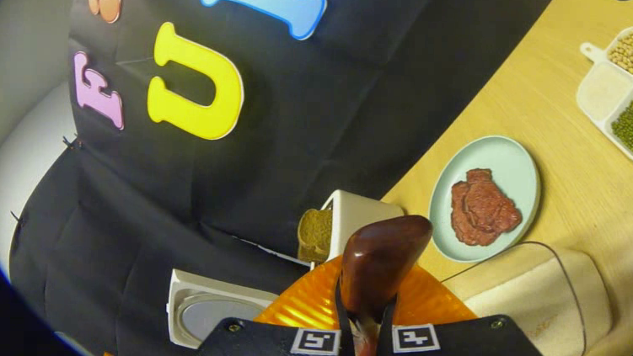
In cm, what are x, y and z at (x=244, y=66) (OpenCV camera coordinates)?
(-17.2, -27.3, 54.2)

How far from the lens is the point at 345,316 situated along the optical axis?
0.298ft

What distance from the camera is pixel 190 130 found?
0.709 m

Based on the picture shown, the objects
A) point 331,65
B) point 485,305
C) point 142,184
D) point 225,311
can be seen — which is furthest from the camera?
point 142,184

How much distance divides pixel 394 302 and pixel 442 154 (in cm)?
48.4

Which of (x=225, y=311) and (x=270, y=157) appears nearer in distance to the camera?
(x=225, y=311)

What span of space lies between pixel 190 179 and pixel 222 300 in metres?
0.570

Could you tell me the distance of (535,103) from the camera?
289 millimetres

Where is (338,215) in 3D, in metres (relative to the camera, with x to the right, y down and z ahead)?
(0.034, 0.069, 0.434)

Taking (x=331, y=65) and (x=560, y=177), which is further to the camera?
(x=331, y=65)

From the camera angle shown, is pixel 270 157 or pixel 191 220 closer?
pixel 270 157

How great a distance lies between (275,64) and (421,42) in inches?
12.06

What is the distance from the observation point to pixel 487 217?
0.314 metres

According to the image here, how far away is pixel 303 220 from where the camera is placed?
465 millimetres

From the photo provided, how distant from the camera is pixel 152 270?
0.968 meters

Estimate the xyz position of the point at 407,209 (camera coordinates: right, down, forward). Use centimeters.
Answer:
(19.6, 8.2, 56.4)

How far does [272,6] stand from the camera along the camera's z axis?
1.392 ft

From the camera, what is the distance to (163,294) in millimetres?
1006

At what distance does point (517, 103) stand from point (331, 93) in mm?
370

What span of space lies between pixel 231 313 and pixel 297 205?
46.4 cm

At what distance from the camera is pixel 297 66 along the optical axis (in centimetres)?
51.4

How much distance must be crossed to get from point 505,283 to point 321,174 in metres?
0.530

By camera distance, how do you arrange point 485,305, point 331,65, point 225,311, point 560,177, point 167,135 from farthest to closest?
point 167,135, point 331,65, point 225,311, point 485,305, point 560,177
